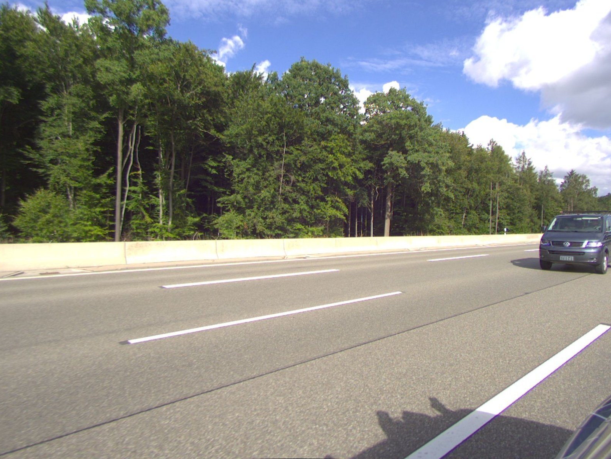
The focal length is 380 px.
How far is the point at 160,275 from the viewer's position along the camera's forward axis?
35.4ft

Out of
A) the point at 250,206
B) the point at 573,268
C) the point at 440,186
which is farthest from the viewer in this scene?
the point at 440,186

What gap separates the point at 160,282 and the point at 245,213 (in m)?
37.1

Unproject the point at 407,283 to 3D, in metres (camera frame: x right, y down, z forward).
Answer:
(2.62, 1.33, 9.82)

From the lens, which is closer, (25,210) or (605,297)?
(605,297)

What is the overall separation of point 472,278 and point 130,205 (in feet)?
135

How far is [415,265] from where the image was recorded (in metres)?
14.3

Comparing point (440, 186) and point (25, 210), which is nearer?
point (25, 210)

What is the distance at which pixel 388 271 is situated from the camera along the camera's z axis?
40.9 feet

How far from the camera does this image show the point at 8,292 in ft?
26.2

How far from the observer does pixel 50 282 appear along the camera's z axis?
940 cm

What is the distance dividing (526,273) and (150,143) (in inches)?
2118

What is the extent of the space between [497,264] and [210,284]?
1119 cm

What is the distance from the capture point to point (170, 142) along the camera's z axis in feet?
155

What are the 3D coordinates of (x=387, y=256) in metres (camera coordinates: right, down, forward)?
(3.89, 1.25, 18.07)

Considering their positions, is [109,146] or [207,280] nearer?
[207,280]

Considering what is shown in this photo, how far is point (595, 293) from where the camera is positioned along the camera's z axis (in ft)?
28.2

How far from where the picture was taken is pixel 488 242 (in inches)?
1254

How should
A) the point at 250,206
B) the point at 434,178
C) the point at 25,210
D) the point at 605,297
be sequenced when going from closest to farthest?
the point at 605,297, the point at 25,210, the point at 250,206, the point at 434,178

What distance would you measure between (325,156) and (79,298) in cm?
4459

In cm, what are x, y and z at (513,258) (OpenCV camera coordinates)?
(945, 127, 1745)

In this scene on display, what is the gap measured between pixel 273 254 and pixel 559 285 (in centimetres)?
1074

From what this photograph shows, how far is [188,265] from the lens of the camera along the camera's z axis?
1340cm
